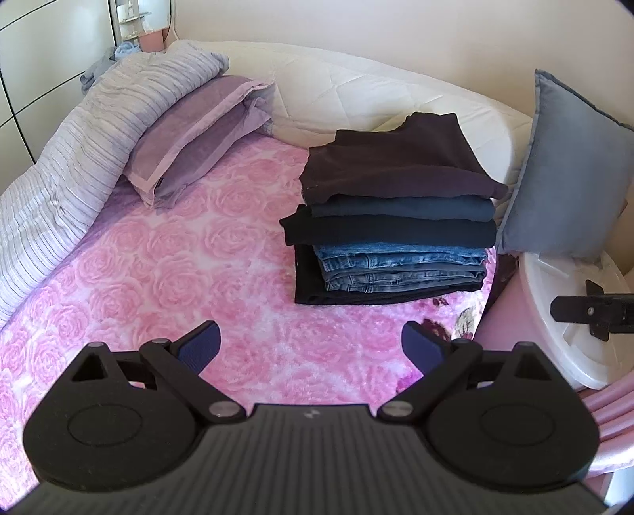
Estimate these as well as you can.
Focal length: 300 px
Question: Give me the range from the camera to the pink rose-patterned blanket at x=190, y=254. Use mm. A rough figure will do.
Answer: 620 millimetres

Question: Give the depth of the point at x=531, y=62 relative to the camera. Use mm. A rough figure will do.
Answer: 493 millimetres

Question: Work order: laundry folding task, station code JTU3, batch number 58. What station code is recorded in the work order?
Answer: The station code recorded in the work order is JTU3.

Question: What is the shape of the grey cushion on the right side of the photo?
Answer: The grey cushion is roughly square.

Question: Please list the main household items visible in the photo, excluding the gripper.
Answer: Folded clothes, pillows, bedding, white-lidded bin

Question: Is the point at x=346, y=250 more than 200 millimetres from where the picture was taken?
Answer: yes

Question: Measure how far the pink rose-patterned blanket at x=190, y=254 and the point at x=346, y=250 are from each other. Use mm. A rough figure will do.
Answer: 360 millimetres

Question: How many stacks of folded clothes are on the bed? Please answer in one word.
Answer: One

